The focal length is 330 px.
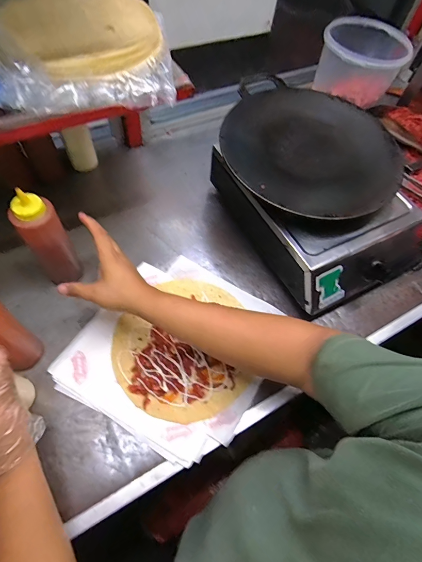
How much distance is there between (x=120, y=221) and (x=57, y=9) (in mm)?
350

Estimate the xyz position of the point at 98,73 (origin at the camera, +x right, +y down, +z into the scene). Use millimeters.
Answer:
(-142, -262, 413)

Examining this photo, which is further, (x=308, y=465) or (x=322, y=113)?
(x=322, y=113)

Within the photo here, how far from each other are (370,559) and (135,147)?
2.792 ft

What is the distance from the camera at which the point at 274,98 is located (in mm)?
669

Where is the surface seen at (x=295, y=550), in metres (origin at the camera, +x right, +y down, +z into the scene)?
(0.066, 0.212, 0.257)

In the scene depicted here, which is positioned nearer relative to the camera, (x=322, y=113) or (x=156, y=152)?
(x=322, y=113)

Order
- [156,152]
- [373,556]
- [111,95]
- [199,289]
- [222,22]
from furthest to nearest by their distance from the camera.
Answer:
[156,152]
[222,22]
[199,289]
[111,95]
[373,556]

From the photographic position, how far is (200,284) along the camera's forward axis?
0.627 metres

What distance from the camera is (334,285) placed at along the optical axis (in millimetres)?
573

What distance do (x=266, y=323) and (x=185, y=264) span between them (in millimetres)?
255

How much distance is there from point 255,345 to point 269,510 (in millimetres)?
189

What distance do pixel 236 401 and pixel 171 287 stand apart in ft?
0.775

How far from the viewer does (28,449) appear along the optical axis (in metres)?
0.393

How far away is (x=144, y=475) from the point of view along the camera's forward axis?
1.538ft

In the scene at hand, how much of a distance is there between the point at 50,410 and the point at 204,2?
79.8cm

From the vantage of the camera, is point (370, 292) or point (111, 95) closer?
point (111, 95)

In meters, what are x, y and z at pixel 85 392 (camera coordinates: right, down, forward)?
(-0.197, 0.175, 0.514)

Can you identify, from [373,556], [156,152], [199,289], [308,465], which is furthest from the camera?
[156,152]

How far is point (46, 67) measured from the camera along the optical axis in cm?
41.0

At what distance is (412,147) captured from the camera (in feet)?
2.699

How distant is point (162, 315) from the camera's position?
0.460 metres

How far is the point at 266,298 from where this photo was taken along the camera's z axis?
632 millimetres
